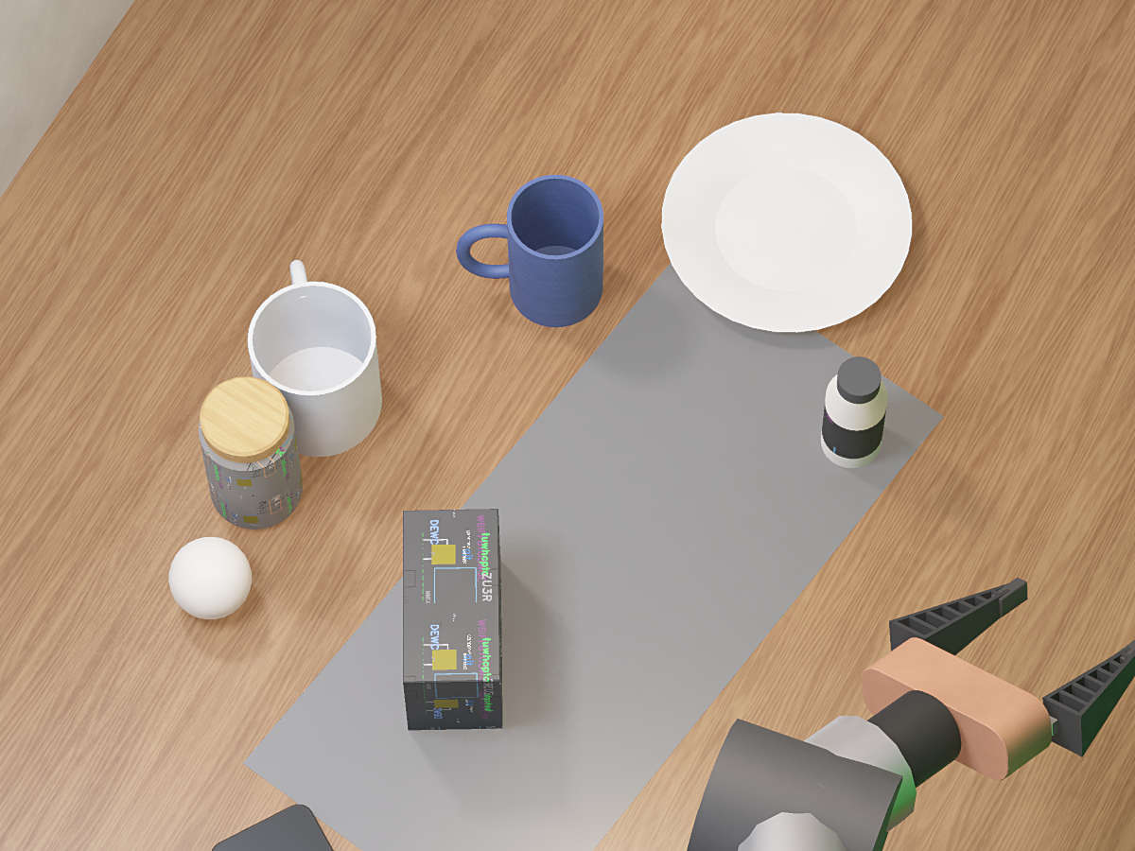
i need the depth for the plate at pixel (786, 222) Roughly 301 centimeters from the viewpoint.
Find the distance between the bottle at pixel (854, 413) and the camera. Approximately 286 centimeters.
Can you tell if the mug at pixel (319, 362) is more than 710 centimeters away from the camera? (yes/no) no
I want to know how far the spot at pixel (812, 318) is from the camera. Approximately 297 centimeters.
Report the depth value at the spot at pixel (330, 307). Its depth is about 291 centimeters.
How far into the scene is the spot at pixel (467, 659), counting from the camera? Its depth is about 277 centimeters.
